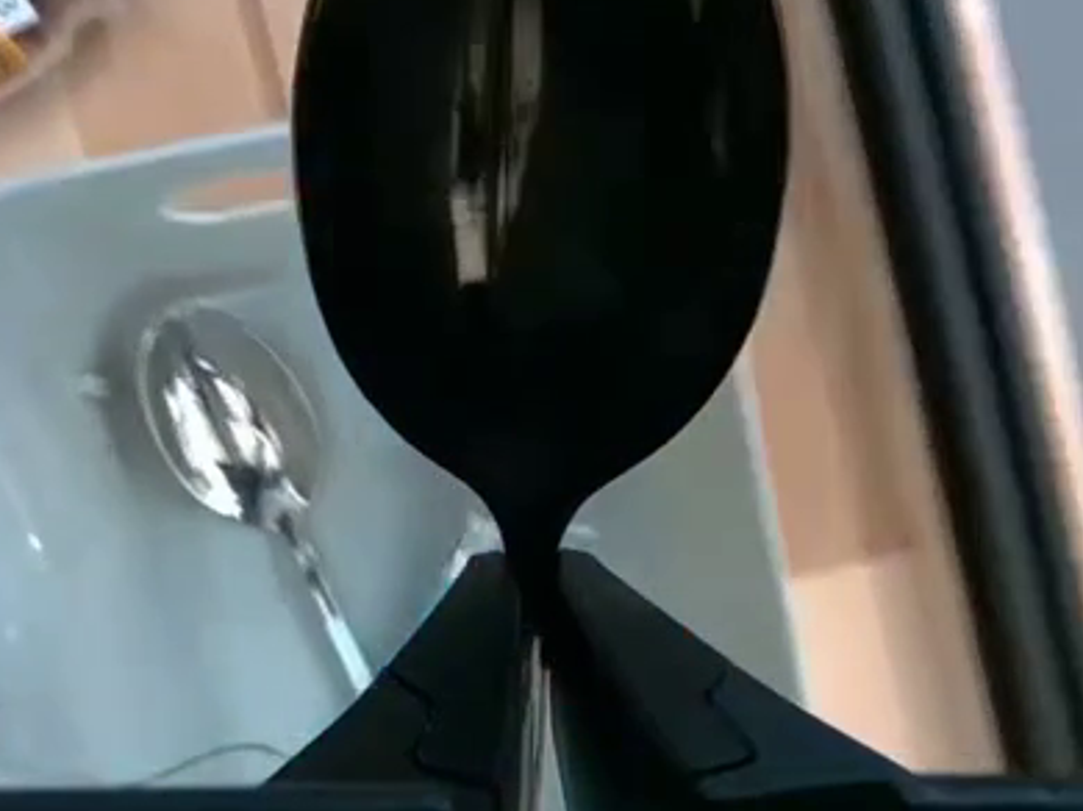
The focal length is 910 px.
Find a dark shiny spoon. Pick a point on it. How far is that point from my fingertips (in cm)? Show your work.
Where the fingertips would meet: pixel (551, 606), depth ≈ 10.9 cm
Dark shiny spoon: pixel (542, 93), depth ≈ 8.1 cm
Ahead = object depth - fingertip depth = 8.1 - 10.9 = -2.8 cm
Right of the fingertips ≈ -0.3 cm
Down from the fingertips ≈ -5.0 cm
Total distance = √(ahead² + right² + down²) = √((-2.8)² + (-0.3)² + (-5.0)²) = 5.7 cm
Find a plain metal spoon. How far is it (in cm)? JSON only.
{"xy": [234, 431], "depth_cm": 19.9}
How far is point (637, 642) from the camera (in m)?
0.080
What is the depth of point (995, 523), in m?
0.216
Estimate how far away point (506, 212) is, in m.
0.085
